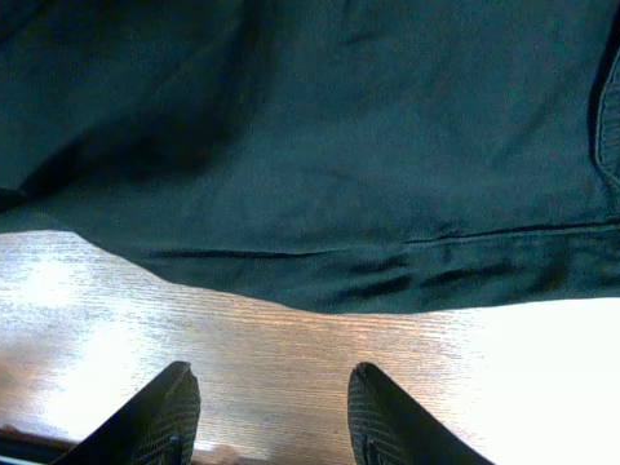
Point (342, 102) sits 7.3in from the camera.
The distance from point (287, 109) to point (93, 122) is 4.2in.
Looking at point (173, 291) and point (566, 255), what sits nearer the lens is point (566, 255).
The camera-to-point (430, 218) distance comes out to 8.3in.
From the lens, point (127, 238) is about 8.4in away.
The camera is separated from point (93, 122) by 8.3in.
